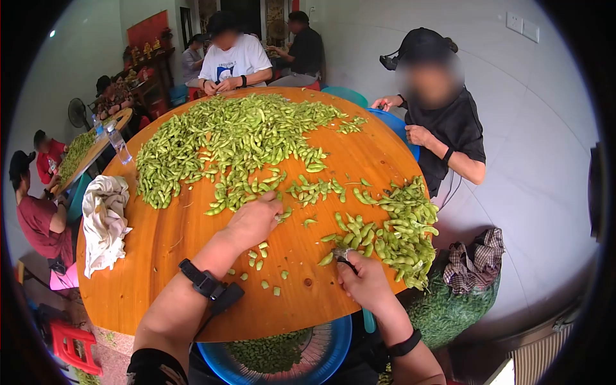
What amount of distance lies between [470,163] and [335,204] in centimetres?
54.4

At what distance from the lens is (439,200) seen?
887mm

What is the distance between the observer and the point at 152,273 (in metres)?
0.306

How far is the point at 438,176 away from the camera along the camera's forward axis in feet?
2.514

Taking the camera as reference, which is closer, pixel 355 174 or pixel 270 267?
pixel 270 267

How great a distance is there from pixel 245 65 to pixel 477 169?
127.7 cm

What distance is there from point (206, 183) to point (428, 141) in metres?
0.762

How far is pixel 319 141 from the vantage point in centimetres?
60.9

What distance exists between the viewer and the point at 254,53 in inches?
36.21

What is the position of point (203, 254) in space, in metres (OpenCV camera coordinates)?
(-0.155, 0.096, 0.264)

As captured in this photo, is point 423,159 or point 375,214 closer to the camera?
point 375,214

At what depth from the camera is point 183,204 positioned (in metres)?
0.439

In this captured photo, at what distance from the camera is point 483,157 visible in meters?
0.478

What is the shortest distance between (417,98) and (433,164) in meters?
0.313

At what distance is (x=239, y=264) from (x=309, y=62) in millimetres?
2076

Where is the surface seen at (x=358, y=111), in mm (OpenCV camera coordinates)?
(239, -355, 797)

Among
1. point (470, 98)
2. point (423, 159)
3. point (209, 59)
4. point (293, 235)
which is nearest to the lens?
point (293, 235)

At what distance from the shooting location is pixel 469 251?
62.6 centimetres

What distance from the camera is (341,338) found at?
397 mm

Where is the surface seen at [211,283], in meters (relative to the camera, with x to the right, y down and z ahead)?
(-0.138, 0.136, 0.248)

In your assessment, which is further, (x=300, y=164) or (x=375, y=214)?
(x=300, y=164)

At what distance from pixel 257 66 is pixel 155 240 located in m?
1.075

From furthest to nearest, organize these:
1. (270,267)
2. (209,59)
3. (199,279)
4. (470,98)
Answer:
(209,59), (470,98), (270,267), (199,279)
